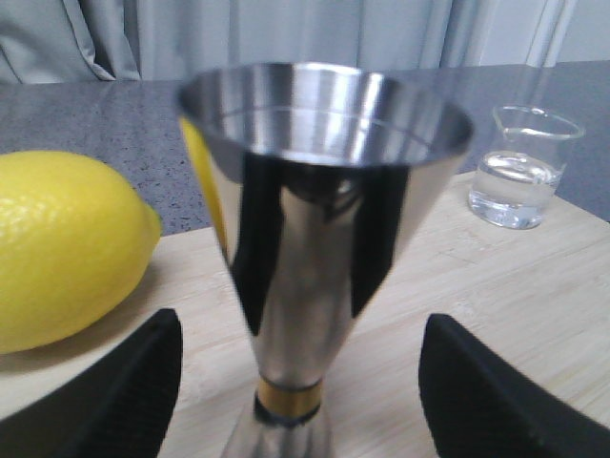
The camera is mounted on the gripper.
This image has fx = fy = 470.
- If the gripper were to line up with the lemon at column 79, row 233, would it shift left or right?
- Left, no doubt.
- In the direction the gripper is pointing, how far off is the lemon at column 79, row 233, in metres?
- 0.042 metres along the approach axis.
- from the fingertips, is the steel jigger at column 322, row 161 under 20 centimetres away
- yep
